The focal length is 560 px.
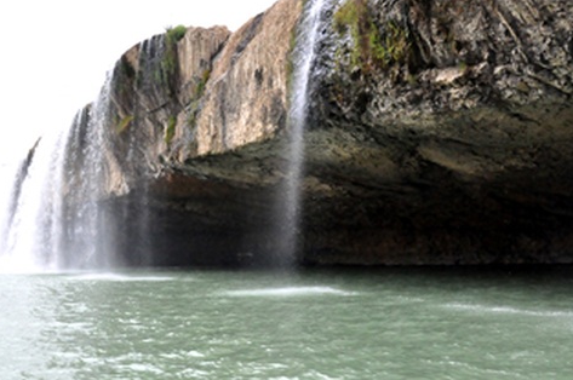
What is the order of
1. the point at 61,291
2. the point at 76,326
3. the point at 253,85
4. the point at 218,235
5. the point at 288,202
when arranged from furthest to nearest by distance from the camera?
the point at 218,235
the point at 288,202
the point at 253,85
the point at 61,291
the point at 76,326

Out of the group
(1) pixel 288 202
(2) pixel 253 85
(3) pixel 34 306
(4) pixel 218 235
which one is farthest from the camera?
(4) pixel 218 235

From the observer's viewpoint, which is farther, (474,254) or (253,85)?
(474,254)

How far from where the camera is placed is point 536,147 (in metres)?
10.9

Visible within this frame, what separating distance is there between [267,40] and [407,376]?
994 cm

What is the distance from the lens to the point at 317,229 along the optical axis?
19427 mm

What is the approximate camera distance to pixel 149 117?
1754cm

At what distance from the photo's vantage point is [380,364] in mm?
4380

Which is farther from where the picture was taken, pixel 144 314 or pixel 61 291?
pixel 61 291

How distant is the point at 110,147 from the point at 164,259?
297 inches

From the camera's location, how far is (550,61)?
26.1 ft

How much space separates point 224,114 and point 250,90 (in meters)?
1.15

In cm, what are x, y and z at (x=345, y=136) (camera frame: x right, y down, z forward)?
(126, -115, 1198)

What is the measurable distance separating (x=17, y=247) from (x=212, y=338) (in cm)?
2110

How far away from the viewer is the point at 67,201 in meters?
22.8

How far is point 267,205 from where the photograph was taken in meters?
18.2

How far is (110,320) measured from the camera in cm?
682

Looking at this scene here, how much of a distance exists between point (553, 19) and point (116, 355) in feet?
22.3

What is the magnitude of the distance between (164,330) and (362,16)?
6748 millimetres

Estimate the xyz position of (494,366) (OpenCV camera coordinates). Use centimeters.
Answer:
(157, 133, 431)

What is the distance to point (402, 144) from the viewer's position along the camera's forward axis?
11884 mm

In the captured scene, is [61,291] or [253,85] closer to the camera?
[61,291]

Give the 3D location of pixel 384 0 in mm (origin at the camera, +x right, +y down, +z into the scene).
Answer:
(1662, -3233, 9597)
